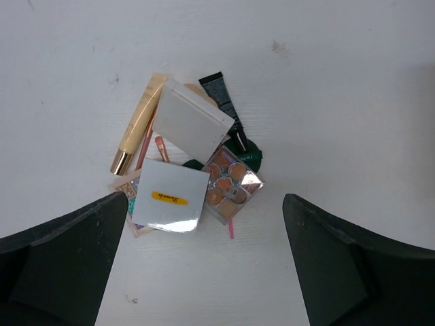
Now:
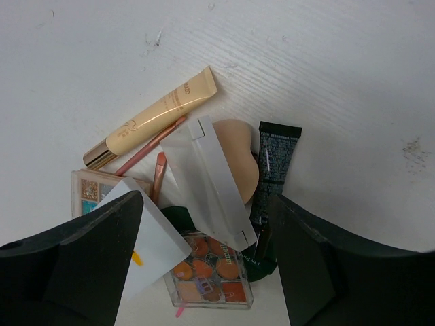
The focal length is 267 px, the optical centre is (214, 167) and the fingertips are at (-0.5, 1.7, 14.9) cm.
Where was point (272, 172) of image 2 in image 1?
[221, 98]
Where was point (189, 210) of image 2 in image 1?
[195, 157]
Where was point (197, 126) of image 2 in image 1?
[168, 84]
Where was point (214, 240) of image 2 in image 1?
[217, 155]
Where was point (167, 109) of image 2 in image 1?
[146, 104]
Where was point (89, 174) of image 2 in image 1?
[119, 181]
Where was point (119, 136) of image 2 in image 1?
[127, 138]
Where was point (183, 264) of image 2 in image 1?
[211, 190]
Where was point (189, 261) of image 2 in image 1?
[213, 184]
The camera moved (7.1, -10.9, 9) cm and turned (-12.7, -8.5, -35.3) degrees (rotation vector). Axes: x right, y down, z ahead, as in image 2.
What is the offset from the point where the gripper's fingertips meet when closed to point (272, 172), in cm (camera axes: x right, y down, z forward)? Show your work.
In image 1: (221, 98)
Lens distortion: small
With the camera's turn undone = (221, 98) rotated by (12.7, 8.5, 35.3) degrees = (323, 63)
Shift in y = 63 - 172 = -109 px
Pixels from centre = 63 - 167 = -104 px
Depth = (focal length × move down - pixels from centre × move ahead) / shift = (267 × (-10.9) - (-104) × 9) / (-109) = (-2910.3 - (-936)) / (-109) = -1974.3 / (-109) = 18.1 cm
Right of the camera = (x - centre x) × depth / focal length = (272 - 214) × 18.1 / 267 = 3.9 cm
Down from the camera = (y - centre y) × depth / focal length = (172 - 167) × 18.1 / 267 = 0.3 cm
From the fingertips = (right, down, depth) - fingertips = (3.9, 0.3, 18.1) - (-0.5, 1.7, 14.9) = (4.4, -1.4, 3.2) cm
If I closed now, would that point be between the fingertips? no
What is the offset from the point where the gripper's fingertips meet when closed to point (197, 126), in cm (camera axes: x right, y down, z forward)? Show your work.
In image 1: (168, 84)
Lens distortion: small
With the camera's turn undone = (168, 84) rotated by (12.7, 8.5, 35.3) degrees = (284, 16)
Shift in y = 16 - 126 = -110 px
Pixels from centre = 16 - 167 = -151 px
Depth = (focal length × move down - pixels from centre × move ahead) / shift = (267 × (-10.9) - (-151) × 9) / (-110) = (-2910.3 - (-1359)) / (-110) = -1551.3 / (-110) = 14.1 cm
Right of the camera = (x - centre x) × depth / focal length = (197 - 214) × 14.1 / 267 = -0.9 cm
Down from the camera = (y - centre y) × depth / focal length = (126 - 167) × 14.1 / 267 = -2.2 cm
From the fingertips = (right, down, depth) - fingertips = (-0.9, -2.2, 14.1) - (-0.5, 1.7, 14.9) = (-0.4, -3.9, -0.8) cm
If I closed now, would that point be between the fingertips? no
